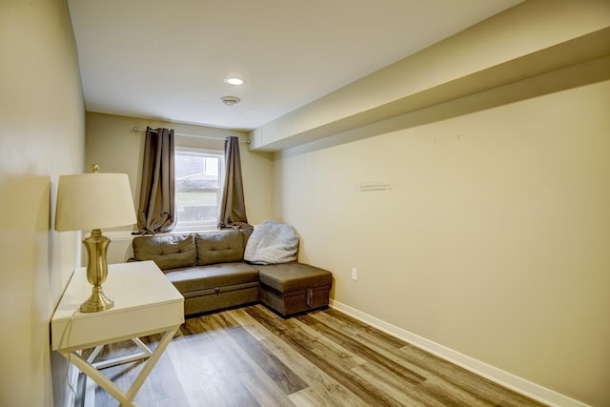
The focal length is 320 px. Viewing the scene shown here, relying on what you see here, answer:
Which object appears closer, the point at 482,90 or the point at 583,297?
the point at 583,297

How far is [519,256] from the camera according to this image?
213 centimetres

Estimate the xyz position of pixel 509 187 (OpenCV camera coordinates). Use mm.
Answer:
(1395, -111, 2178)

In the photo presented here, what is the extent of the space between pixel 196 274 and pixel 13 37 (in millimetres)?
3084

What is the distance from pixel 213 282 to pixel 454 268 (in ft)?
8.04

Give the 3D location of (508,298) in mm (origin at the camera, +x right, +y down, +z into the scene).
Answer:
(1393, 653, 2186)

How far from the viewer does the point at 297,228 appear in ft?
14.5

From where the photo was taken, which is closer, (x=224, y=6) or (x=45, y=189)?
(x=45, y=189)

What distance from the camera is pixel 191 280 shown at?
11.2ft

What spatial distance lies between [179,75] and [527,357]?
3.33m

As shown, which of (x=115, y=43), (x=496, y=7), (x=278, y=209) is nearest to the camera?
(x=496, y=7)

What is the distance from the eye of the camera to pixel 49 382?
1239mm

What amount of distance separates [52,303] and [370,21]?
2209 millimetres

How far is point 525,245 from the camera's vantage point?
2.10m

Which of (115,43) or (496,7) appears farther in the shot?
(115,43)

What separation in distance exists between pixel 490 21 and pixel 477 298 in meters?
1.85

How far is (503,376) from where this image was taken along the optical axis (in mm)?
2195

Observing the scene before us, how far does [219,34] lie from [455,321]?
2.69 metres

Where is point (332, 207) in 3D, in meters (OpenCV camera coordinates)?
(0.32, 0.05, 3.78)

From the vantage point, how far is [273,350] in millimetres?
2705

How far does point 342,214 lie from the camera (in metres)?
3.62

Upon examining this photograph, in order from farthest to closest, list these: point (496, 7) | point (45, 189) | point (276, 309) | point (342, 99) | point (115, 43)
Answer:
point (276, 309) → point (342, 99) → point (115, 43) → point (496, 7) → point (45, 189)

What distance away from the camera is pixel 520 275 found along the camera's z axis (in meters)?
2.13
